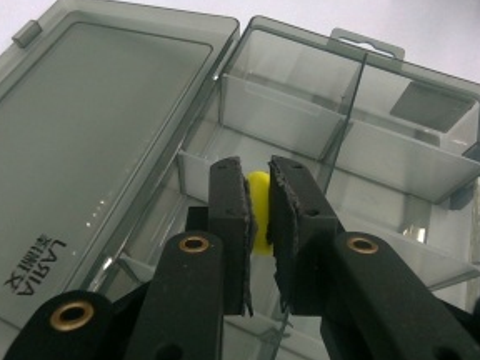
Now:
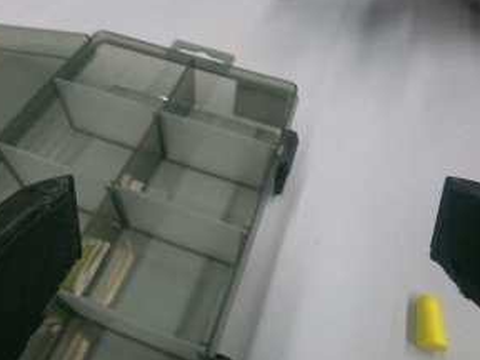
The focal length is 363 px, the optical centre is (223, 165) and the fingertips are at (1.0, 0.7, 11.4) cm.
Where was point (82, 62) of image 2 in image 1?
[235, 52]
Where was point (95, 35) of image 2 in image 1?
[250, 21]
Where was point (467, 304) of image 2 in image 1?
out of view
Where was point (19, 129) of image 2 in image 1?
[188, 132]
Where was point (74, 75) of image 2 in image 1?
[229, 68]
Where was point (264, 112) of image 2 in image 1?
[431, 114]
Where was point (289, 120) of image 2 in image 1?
out of view
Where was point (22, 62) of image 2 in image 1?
[152, 46]
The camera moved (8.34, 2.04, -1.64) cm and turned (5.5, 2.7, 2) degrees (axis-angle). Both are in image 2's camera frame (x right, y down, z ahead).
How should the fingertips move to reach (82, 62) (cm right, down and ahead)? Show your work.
Match in image 1: (235, 52)
Lens distortion: small
Without the rotation = (235, 52) rotated by (-5.5, -2.7, -2) degrees = (215, 89)
Disparity in x = 215 − 82 = 133 px
Pixels from centre = 215 − 223 = -8 px
Depth = (focal length × move right − pixels from centre × move ahead) / disparity = (363 × 8.34 − (-8) × (-1.64)) / 133 = (3027.42 − 13.12) / 133 = 3014.3 / 133 = 22.7 cm
Right of the camera = (x − centre x) × depth / focal length = (82 − 223) × 22.7 / 363 = -8.8 cm
Down from the camera = (y − centre y) × depth / focal length = (62 − 165) × 22.7 / 363 = -6.4 cm
From the fingertips = (right, down, depth) − fingertips = (-8.8, -6.4, 22.7) − (1.0, 0.7, 11.4) = (-9.8, -7.1, 11.3) cm
Would closing now pinch that exact spot? no
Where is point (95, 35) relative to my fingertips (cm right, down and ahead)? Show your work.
Match in image 1: (250, 21)
Lens distortion: small
Without the rotation = (250, 21) rotated by (-5.5, -2.7, -2) degrees = (228, 60)
Disparity in x = 228 − 95 = 133 px
Pixels from centre = 228 − 223 = 5 px
Depth = (focal length × move right − pixels from centre × move ahead) / disparity = (363 × 8.34 − 5 × (-1.64)) / 133 = (3027.42 − (-8.2)) / 133 = 3035.62 / 133 = 22.8 cm
Right of the camera = (x − centre x) × depth / focal length = (95 − 223) × 22.8 / 363 = -8.0 cm
Down from the camera = (y − centre y) × depth / focal length = (35 − 165) × 22.8 / 363 = -8.2 cm
From the fingertips = (right, down, depth) − fingertips = (-8.0, -8.2, 22.8) − (1.0, 0.7, 11.4) = (-9.0, -8.9, 11.4) cm
Would closing now pinch that exact spot? no
